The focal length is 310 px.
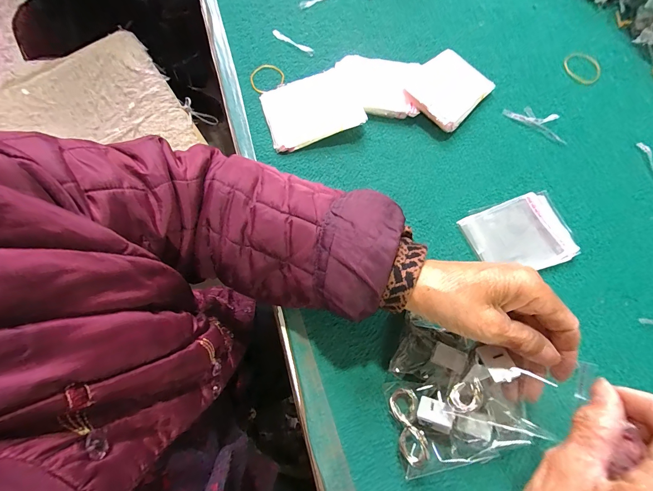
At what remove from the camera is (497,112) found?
367 mm

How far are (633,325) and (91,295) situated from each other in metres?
0.424

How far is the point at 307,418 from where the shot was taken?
0.267 metres

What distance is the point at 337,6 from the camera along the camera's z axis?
42.4 cm

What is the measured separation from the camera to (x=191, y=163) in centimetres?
26.2

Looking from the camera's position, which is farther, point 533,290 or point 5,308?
point 533,290

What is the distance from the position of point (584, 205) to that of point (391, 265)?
25.5 cm

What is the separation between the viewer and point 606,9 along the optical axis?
1.368 ft

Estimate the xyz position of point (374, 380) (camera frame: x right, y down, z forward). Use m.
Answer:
(0.043, 0.119, 0.275)

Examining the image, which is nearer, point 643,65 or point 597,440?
point 597,440

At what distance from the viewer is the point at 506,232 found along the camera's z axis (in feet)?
1.035

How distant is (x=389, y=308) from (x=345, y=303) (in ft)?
0.116

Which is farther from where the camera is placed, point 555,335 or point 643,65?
point 643,65

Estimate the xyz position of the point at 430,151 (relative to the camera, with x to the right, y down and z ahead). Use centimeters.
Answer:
(11.8, -10.6, 35.0)

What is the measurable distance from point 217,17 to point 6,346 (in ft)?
1.482

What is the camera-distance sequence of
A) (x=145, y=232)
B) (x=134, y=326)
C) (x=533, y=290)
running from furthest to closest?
(x=145, y=232) → (x=533, y=290) → (x=134, y=326)

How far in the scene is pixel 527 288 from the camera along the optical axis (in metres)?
0.200

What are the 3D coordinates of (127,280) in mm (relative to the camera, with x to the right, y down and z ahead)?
(-110, 19, 172)

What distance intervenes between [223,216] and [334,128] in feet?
0.544

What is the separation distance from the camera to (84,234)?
0.515 feet

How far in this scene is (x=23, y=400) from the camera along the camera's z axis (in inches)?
4.59

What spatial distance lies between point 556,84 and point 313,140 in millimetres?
308

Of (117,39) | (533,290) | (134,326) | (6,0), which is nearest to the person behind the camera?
(134,326)
